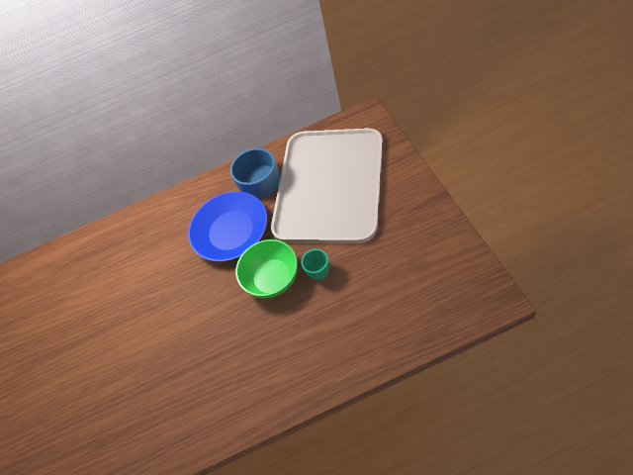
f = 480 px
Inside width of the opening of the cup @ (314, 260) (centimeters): 4cm
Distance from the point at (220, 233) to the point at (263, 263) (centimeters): 12cm
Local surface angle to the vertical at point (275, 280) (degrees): 90°
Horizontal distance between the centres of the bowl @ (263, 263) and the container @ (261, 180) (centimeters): 23cm
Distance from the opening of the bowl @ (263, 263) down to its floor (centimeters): 4cm
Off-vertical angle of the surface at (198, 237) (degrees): 57°
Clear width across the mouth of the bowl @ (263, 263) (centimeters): 10cm
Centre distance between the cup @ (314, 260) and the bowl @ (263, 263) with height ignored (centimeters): 9cm
